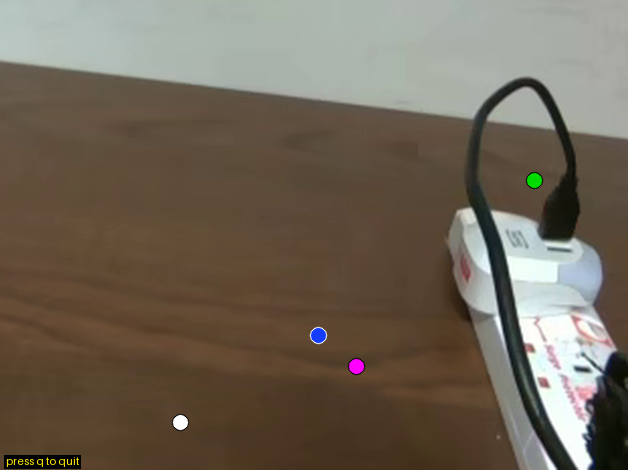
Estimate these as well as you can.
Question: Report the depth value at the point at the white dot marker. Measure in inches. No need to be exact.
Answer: The depth of the point at the white dot marker is 11in.

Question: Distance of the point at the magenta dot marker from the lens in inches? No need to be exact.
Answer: Looking through the camera, the point at the magenta dot marker is about 13in away.

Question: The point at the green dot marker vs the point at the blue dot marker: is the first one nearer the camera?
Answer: No.

